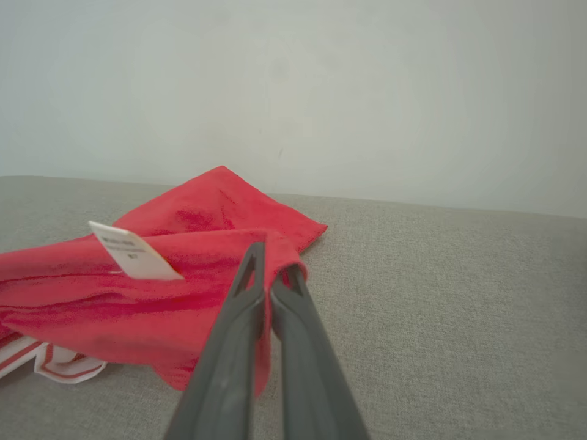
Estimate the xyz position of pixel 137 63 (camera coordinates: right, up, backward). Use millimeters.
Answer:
(-261, 262, -501)

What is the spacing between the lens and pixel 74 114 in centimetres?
57.6

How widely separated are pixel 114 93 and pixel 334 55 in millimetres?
394

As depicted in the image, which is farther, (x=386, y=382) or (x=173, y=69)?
(x=173, y=69)

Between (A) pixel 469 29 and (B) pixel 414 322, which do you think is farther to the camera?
(A) pixel 469 29

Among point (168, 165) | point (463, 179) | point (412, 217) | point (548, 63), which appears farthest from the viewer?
point (168, 165)

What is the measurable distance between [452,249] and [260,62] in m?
0.373

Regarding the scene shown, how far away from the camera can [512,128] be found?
0.426 metres

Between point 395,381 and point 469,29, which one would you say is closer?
point 395,381

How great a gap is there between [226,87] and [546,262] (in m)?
0.468

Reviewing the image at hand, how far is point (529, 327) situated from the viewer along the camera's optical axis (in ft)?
0.659

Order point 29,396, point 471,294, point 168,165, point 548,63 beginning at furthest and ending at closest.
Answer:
point 168,165, point 548,63, point 471,294, point 29,396

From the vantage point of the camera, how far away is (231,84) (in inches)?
19.07

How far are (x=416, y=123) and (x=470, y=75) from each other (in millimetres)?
84

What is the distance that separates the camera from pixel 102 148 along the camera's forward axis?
600 millimetres

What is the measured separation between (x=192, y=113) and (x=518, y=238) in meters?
0.494

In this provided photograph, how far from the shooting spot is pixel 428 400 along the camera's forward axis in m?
0.162

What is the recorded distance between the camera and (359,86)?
1.463ft

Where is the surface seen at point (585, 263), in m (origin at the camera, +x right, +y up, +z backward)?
(0.252, -0.037, -0.258)

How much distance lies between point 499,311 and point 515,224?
0.479 feet

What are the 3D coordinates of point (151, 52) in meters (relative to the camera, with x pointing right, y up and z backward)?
(-0.230, 0.271, -0.488)

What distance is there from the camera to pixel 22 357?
165mm

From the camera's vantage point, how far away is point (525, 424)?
150mm
